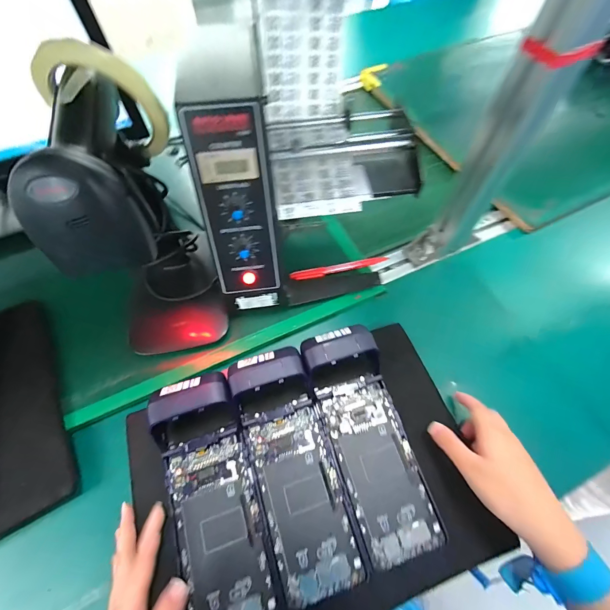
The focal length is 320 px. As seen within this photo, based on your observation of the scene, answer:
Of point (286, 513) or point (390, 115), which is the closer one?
point (286, 513)

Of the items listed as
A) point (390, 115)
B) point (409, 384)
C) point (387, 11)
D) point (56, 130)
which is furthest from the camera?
point (387, 11)

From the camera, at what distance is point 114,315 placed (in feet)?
1.258

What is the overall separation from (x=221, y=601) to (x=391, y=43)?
145.7 cm

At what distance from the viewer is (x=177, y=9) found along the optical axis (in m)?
1.013

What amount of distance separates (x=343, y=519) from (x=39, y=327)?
0.411 meters

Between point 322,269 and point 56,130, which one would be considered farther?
point 322,269

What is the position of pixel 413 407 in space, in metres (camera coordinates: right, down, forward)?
(0.124, 0.117, 0.362)

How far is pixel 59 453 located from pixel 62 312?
6.61 inches

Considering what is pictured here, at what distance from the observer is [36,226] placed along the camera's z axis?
0.203 m

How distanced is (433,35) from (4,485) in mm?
1479

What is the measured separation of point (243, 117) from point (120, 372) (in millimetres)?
306

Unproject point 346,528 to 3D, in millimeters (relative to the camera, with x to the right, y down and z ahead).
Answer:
(39, 209, 295)

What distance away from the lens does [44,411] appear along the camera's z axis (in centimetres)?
34.2

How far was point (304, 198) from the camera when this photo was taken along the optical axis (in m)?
0.314

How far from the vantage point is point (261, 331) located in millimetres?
404

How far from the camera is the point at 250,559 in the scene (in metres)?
0.284

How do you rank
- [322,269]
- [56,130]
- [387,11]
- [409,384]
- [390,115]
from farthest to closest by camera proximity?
[387,11] → [322,269] → [409,384] → [390,115] → [56,130]

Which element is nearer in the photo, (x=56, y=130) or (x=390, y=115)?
(x=56, y=130)

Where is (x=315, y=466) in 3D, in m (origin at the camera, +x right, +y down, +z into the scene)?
(0.010, 0.163, 0.319)

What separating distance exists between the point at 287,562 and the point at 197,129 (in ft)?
1.255

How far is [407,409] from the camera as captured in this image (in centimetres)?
36.3

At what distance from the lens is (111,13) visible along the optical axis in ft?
2.957
